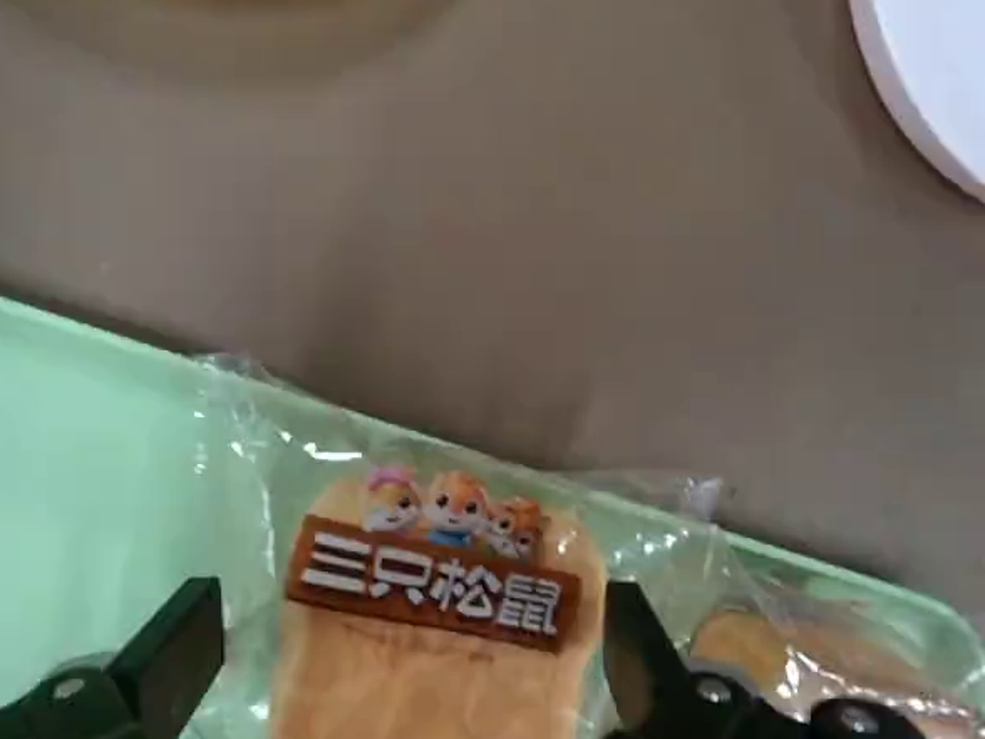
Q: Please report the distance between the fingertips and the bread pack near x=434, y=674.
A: 0.019 meters
